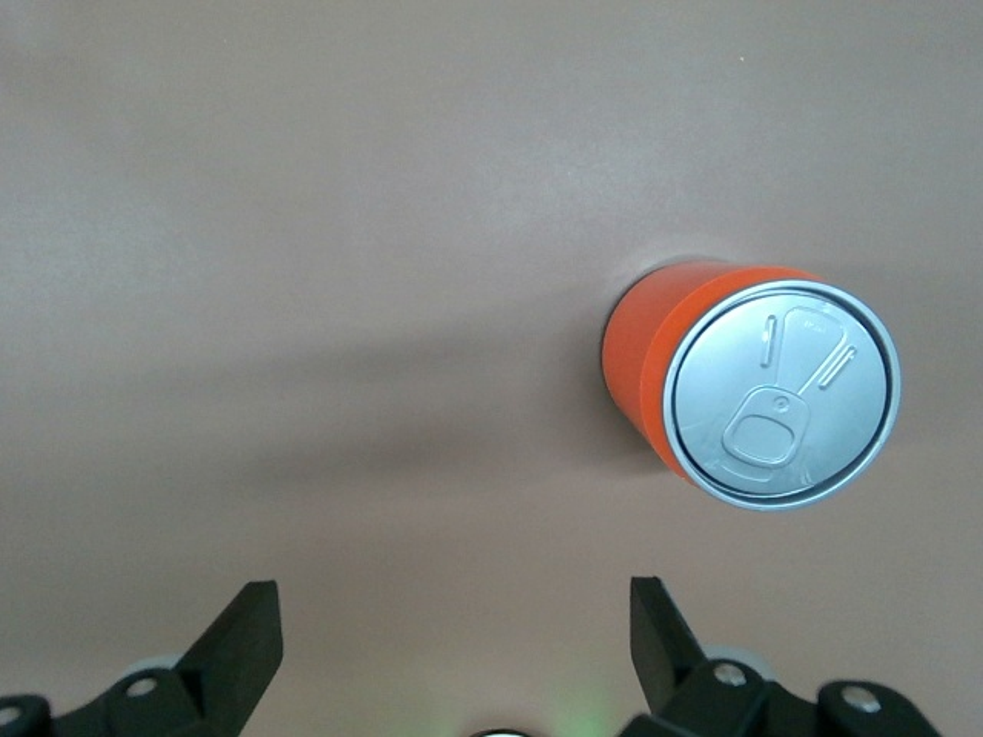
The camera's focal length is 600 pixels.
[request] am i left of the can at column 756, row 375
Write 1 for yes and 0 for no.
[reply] 1
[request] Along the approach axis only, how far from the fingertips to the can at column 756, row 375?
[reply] Approximately 25.3 cm.
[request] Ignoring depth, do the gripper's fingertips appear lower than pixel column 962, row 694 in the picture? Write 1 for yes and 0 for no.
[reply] 0.
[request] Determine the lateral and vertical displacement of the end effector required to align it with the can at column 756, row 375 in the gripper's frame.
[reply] 19.5 cm right, 2.7 cm up.
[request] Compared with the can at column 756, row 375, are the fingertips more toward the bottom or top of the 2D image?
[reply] Bottom.
